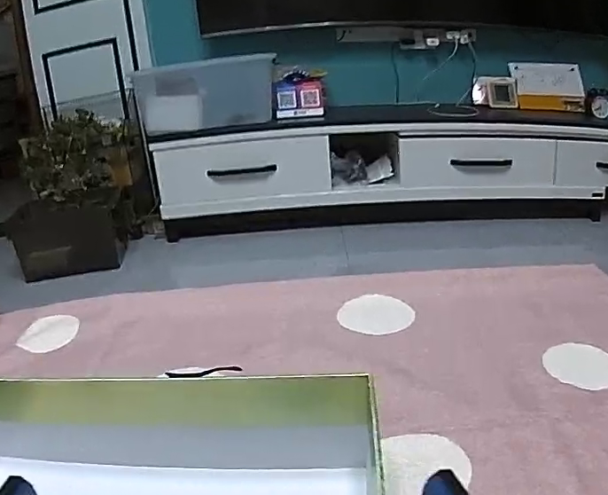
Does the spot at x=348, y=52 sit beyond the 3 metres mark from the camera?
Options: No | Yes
No
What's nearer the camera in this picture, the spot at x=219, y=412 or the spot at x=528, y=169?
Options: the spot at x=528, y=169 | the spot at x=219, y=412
the spot at x=219, y=412
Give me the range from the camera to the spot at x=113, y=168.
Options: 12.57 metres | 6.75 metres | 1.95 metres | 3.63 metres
1.95 metres
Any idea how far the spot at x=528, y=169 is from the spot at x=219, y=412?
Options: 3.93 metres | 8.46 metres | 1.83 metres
1.83 metres
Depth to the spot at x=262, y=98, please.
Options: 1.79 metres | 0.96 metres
1.79 metres
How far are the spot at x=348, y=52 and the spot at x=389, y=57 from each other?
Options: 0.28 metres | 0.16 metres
0.16 metres
